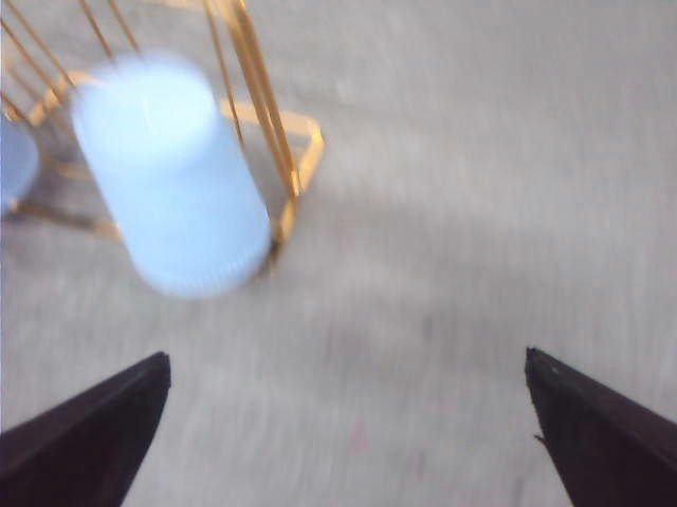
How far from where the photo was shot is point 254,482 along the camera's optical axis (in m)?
0.27

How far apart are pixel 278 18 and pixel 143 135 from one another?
0.934 feet

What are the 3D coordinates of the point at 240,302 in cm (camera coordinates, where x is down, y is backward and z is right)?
(3.3, -31.5, -7.1)

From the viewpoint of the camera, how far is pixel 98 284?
0.33 metres

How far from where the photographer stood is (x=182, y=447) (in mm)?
279

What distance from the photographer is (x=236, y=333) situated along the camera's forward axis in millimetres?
307

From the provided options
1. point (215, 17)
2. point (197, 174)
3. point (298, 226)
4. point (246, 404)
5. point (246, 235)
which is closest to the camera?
point (197, 174)

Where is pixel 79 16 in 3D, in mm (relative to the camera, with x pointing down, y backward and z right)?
(-217, -439, -245)

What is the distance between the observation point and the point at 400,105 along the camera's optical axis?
0.38 meters

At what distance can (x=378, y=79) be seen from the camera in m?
0.39

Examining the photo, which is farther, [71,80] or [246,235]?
[71,80]

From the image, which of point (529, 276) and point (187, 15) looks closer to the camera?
point (529, 276)

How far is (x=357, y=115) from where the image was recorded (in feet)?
1.23

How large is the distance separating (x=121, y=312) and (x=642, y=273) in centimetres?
34.0

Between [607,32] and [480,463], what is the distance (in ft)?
1.17

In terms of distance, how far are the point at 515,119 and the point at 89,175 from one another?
0.33 meters

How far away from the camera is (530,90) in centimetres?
37.7

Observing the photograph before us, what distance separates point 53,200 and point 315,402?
0.809 ft

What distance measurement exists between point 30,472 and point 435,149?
32.8cm

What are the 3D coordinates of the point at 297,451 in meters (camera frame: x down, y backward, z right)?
(0.115, -0.276, -0.029)

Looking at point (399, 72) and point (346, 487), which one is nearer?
point (346, 487)

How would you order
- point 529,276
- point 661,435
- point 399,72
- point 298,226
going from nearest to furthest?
point 661,435, point 529,276, point 298,226, point 399,72

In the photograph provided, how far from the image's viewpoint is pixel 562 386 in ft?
0.33
